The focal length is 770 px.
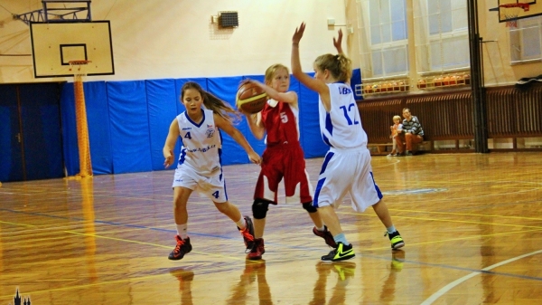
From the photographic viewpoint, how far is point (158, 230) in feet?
25.5

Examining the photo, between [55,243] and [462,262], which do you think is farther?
[55,243]

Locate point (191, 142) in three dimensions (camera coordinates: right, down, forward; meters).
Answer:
(-0.61, -0.08, 5.89)

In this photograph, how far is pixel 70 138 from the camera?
72.2ft

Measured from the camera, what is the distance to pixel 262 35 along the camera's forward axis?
24.4m

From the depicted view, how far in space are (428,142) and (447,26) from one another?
334cm

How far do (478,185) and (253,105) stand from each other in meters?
5.42

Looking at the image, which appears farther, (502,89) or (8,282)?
(502,89)

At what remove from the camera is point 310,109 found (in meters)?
24.9

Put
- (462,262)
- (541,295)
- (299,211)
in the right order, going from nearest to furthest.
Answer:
(541,295), (462,262), (299,211)

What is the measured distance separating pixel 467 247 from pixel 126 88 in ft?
59.1

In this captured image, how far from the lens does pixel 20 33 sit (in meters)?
21.0

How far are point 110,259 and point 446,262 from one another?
2.57 metres

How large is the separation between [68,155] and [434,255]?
18212mm

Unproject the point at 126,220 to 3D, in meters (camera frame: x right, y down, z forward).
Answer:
(-1.67, 0.79, 8.98)

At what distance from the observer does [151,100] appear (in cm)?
2281

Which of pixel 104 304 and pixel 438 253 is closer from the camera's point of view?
pixel 104 304

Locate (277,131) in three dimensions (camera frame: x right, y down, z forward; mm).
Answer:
(51, -157, 5855)

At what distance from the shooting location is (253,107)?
19.8 feet

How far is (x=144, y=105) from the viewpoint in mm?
22688

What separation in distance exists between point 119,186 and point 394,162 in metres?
6.52

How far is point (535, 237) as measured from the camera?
225 inches

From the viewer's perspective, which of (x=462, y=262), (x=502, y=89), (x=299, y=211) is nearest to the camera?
(x=462, y=262)
